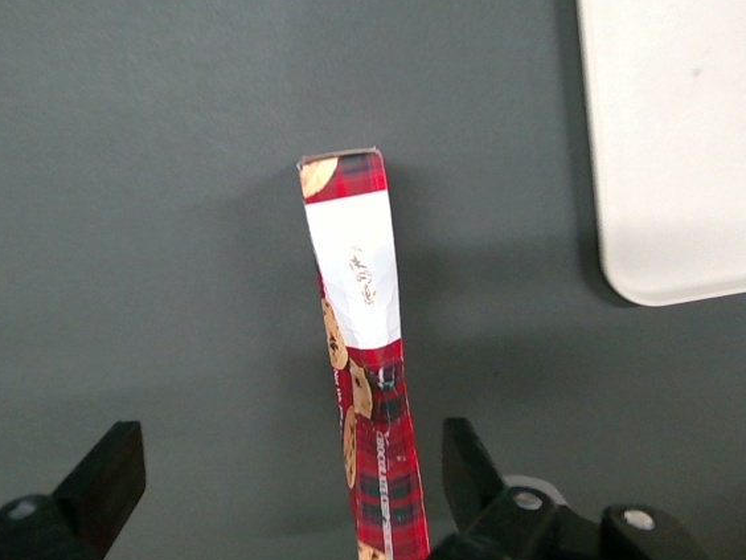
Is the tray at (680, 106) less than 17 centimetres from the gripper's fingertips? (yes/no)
no
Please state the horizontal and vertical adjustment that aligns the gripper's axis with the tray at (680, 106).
right 22.5 centimetres and up 11.7 centimetres
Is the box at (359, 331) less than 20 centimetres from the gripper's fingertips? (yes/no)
yes
